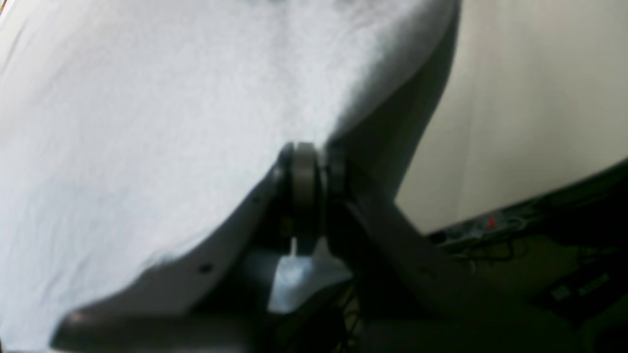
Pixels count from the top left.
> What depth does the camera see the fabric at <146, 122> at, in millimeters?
220 millimeters, roughly.
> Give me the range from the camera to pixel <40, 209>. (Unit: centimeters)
It's 26.7 centimeters away.
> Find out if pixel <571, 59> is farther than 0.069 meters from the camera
Yes.
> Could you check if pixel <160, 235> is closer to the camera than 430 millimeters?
Yes.
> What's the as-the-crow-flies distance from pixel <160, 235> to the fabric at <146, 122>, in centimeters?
roughly 9.3 centimeters
